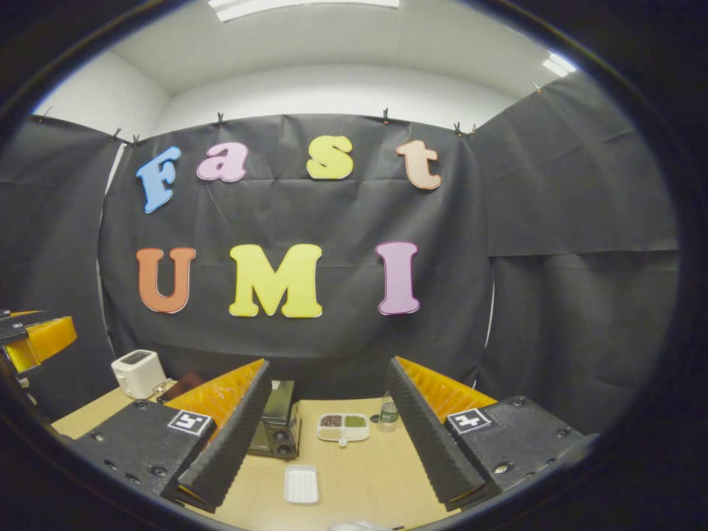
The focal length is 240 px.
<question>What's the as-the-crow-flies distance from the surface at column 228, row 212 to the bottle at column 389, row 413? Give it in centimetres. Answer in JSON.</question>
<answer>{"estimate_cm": 94.9}</answer>
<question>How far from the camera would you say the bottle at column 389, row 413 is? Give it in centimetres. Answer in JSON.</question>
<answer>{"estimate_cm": 54.4}</answer>
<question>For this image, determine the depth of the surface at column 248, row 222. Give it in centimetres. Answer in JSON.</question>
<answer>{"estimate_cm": 80.5}</answer>
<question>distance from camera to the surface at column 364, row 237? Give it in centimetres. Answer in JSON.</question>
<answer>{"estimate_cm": 86.5}</answer>
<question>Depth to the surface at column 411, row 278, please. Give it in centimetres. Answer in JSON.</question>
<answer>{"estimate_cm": 86.5}</answer>
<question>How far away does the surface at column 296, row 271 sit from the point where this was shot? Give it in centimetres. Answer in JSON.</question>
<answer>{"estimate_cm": 83.1}</answer>
